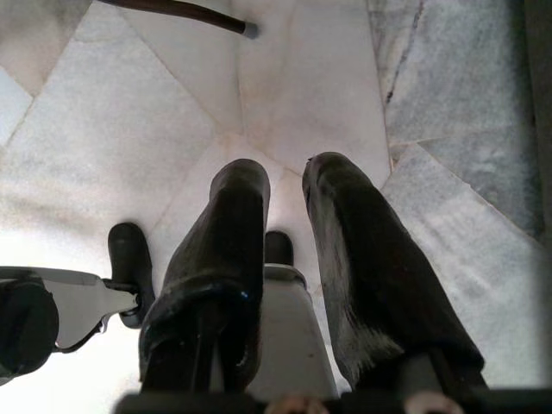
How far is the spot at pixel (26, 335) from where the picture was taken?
Roughly 319 millimeters.
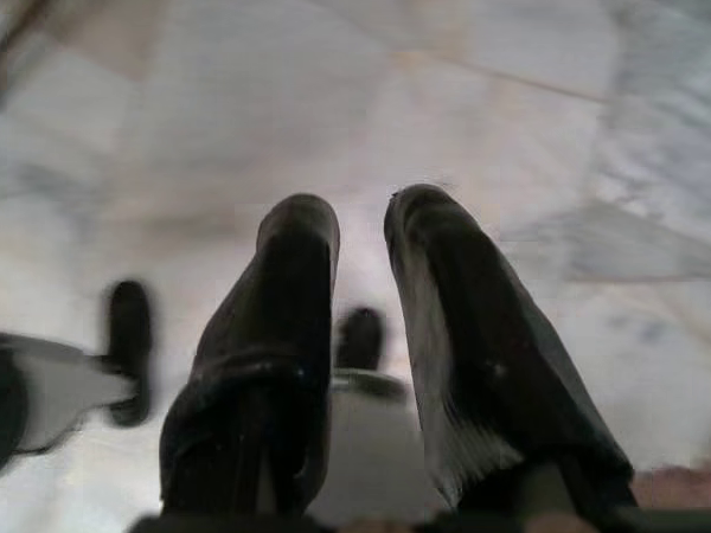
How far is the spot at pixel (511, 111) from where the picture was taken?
Roughly 683 millimeters.
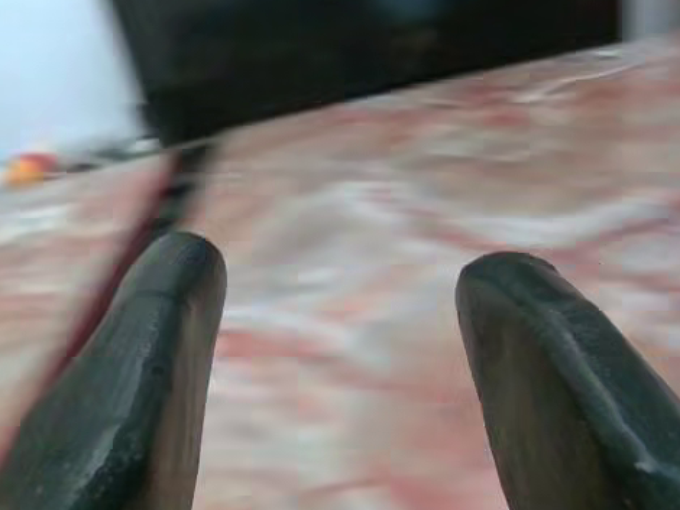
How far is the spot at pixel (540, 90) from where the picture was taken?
Roughly 739 millimeters.
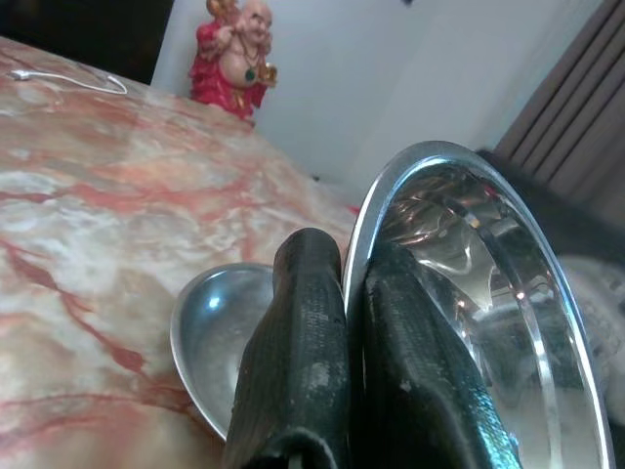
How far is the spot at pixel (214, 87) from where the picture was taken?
Roughly 1314 millimeters.
